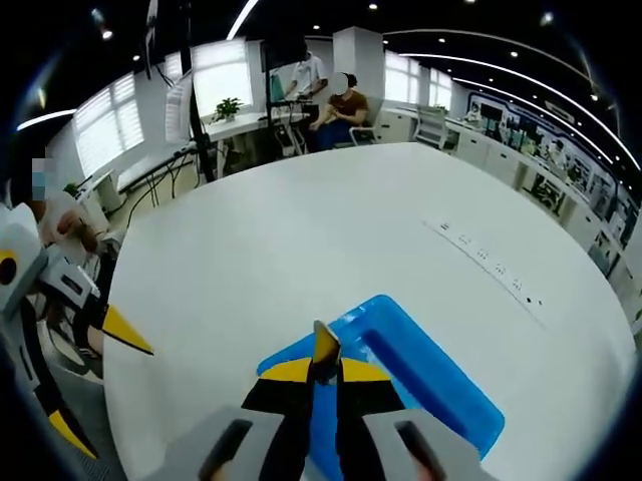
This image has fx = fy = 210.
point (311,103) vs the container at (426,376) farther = point (311,103)
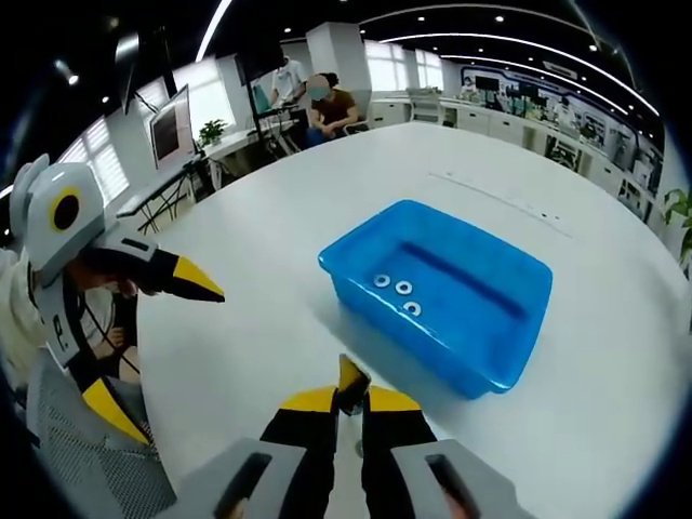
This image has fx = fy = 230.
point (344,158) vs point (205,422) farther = point (344,158)
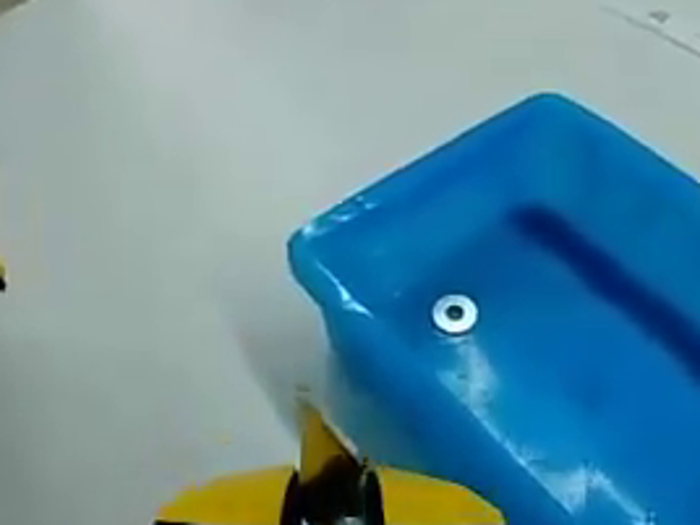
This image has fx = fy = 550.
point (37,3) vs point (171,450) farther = point (37,3)
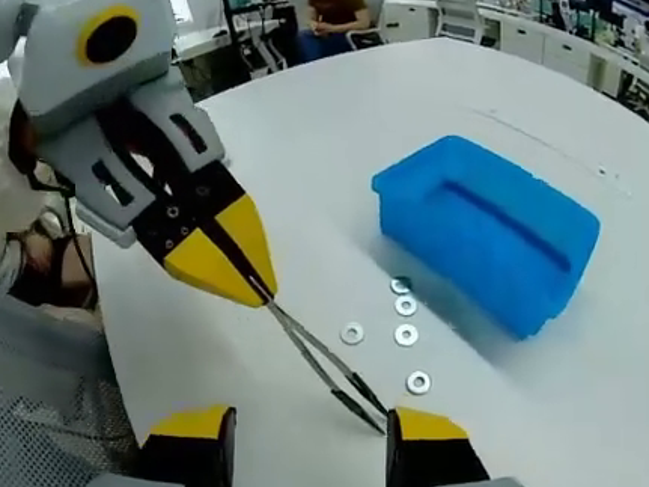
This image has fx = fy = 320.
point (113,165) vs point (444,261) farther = point (444,261)
